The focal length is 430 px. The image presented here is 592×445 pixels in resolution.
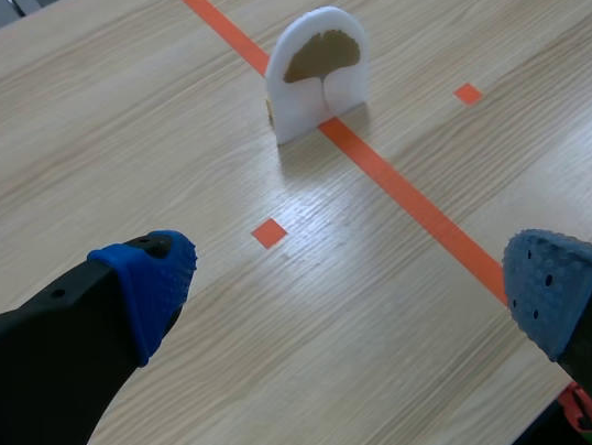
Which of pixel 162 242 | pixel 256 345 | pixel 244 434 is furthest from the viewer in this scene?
pixel 256 345

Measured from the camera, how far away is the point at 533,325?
0.098 m

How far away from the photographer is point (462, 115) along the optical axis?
368 mm

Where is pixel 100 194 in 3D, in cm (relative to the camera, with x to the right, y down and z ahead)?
(-16.1, -2.3, 36.3)

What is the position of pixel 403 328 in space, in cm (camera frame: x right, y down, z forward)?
(7.2, 7.2, 28.6)

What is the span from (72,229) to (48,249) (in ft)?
0.073

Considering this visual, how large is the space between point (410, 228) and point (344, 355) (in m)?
0.107

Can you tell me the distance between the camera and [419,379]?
27.0 cm

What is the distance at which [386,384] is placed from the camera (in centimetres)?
27.0

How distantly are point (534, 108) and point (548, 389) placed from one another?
0.769 ft

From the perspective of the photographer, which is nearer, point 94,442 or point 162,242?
point 162,242

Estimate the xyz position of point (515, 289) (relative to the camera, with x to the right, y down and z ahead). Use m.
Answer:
(0.055, 0.017, 0.104)

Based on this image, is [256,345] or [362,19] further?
[362,19]

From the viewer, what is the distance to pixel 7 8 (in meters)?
0.665

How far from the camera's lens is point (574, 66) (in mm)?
383

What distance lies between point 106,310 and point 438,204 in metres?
0.286

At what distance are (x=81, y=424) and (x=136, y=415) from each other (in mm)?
222

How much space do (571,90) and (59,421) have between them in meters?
0.437

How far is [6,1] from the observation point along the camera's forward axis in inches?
25.93

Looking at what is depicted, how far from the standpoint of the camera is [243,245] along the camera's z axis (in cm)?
32.8

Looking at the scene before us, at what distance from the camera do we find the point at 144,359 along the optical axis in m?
0.099

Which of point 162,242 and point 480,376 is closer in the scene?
point 162,242

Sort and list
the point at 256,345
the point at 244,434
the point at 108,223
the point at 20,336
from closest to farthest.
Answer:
the point at 20,336 < the point at 244,434 < the point at 256,345 < the point at 108,223
